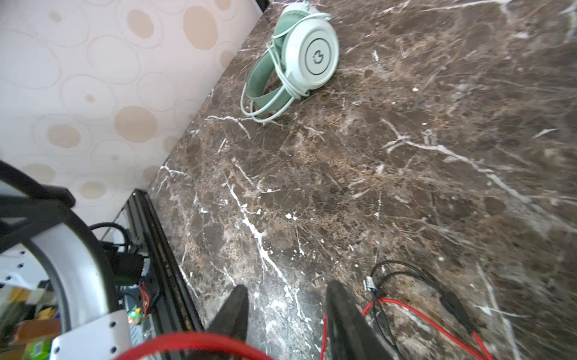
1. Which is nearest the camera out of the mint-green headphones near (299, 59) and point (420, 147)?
point (420, 147)
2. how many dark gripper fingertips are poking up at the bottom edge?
two fingertips
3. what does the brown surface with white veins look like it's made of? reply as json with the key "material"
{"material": "marble"}
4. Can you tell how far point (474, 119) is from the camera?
about 23.6 cm
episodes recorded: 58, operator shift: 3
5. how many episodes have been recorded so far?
58 episodes
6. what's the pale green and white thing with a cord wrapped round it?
It looks like a pair of headphones.
